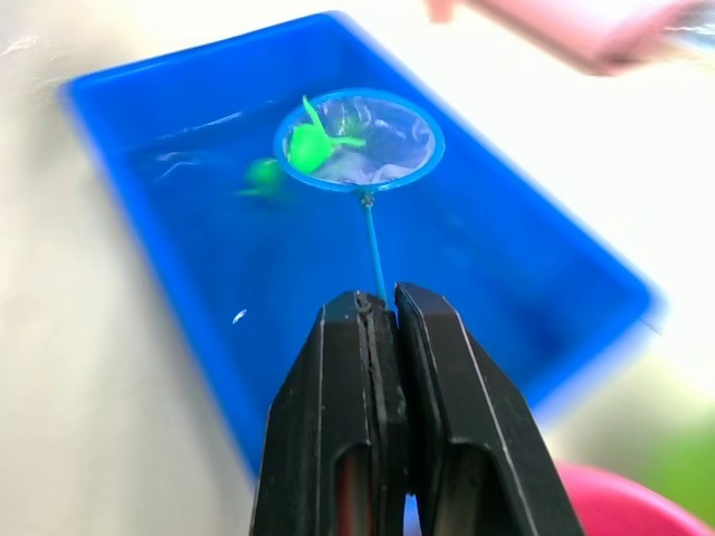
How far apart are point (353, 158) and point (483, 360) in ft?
0.49

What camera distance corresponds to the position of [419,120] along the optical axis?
0.19 metres

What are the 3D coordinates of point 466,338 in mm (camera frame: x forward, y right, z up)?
(69, 17, -12)

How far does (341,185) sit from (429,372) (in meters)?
0.14

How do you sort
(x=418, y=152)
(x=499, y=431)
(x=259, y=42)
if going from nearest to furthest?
(x=499, y=431), (x=418, y=152), (x=259, y=42)

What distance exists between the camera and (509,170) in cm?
23.2

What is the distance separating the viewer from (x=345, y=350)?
65 mm

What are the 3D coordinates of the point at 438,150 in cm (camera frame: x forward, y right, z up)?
(19.3, 3.6, 5.1)

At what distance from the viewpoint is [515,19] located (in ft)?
1.64

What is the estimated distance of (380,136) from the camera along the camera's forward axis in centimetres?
19.8

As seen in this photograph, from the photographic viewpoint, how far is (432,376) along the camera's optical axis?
0.06 metres

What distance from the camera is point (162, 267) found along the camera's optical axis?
0.20 metres

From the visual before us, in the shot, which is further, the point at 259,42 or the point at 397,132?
the point at 259,42

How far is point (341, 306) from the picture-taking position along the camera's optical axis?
76 mm

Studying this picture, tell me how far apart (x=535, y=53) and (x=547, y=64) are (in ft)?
0.07

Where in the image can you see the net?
(360,140)

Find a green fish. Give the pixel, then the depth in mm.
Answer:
[312, 142], 198 mm

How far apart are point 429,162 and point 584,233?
83mm
